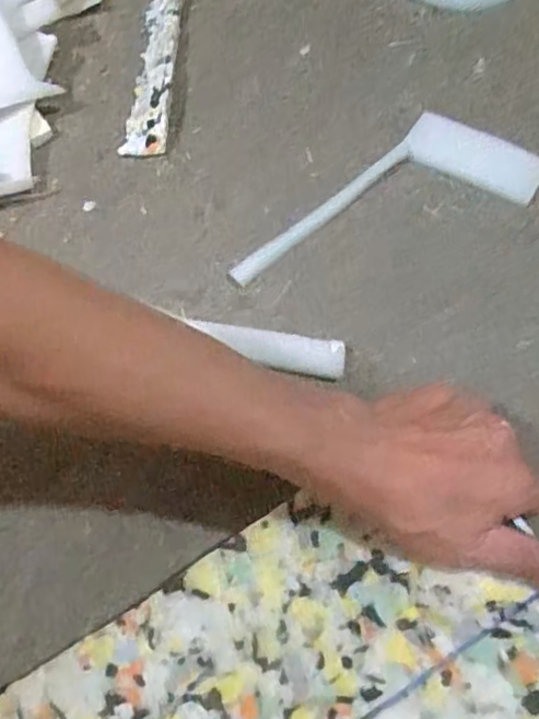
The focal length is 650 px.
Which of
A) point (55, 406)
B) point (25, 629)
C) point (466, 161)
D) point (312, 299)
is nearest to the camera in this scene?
point (55, 406)

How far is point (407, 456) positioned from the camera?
1.083 ft

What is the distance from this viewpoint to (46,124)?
0.564 meters

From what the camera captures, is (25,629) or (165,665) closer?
(165,665)

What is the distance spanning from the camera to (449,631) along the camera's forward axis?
1.126ft

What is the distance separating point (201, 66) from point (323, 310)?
0.299 meters

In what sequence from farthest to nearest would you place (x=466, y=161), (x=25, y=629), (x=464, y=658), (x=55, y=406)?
(x=466, y=161) > (x=25, y=629) > (x=464, y=658) > (x=55, y=406)

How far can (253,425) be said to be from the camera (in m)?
0.295

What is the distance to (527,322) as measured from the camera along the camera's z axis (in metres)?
0.487

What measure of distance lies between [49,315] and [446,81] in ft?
1.555

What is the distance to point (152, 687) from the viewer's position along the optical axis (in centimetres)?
34.8

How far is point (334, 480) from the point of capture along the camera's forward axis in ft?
1.030

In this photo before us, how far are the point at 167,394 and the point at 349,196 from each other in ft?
1.014

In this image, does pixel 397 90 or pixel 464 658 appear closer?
pixel 464 658

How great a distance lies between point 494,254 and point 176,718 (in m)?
0.386

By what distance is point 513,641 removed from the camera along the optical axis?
1.119ft

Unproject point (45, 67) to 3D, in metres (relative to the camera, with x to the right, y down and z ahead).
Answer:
(-0.205, -0.267, 0.582)

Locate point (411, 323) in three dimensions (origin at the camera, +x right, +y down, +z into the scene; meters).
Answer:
(0.106, -0.027, 0.485)

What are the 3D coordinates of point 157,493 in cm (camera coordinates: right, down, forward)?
(-7.4, 8.8, 43.3)

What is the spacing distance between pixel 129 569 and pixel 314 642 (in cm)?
13.3

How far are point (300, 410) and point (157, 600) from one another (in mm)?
141

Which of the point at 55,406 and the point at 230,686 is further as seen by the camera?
the point at 230,686

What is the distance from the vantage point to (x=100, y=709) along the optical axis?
344 mm
